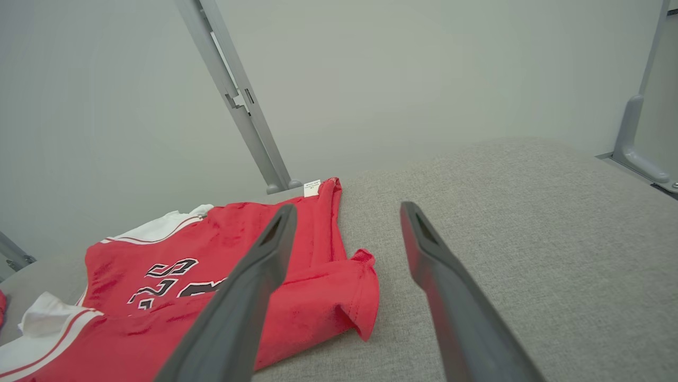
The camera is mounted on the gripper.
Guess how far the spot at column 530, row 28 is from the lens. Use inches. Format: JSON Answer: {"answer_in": 22.6}
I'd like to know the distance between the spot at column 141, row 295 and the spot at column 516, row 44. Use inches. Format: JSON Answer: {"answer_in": 32.9}
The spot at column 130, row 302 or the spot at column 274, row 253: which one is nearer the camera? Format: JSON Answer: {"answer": "spot at column 274, row 253"}
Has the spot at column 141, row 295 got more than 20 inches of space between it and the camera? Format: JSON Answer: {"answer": false}
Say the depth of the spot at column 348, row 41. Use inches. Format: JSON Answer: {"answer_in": 22.8}
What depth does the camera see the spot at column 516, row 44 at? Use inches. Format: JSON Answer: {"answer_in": 23.3}
